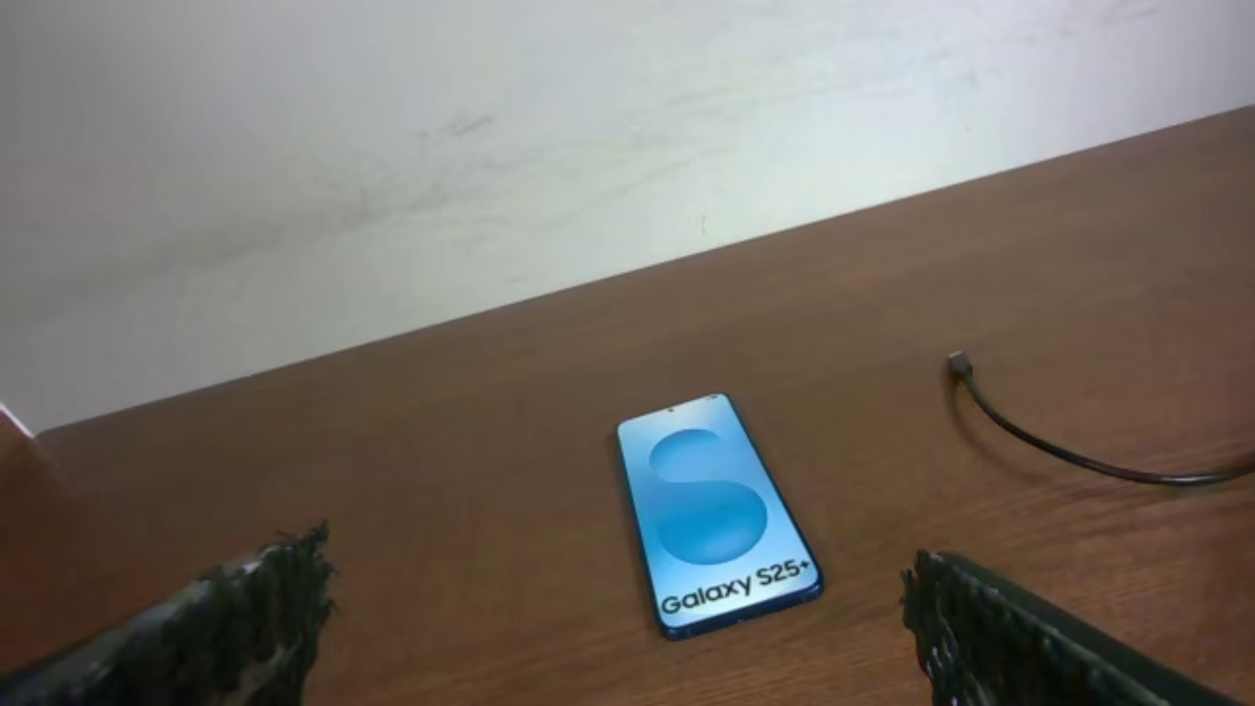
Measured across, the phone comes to 0.07 metres.
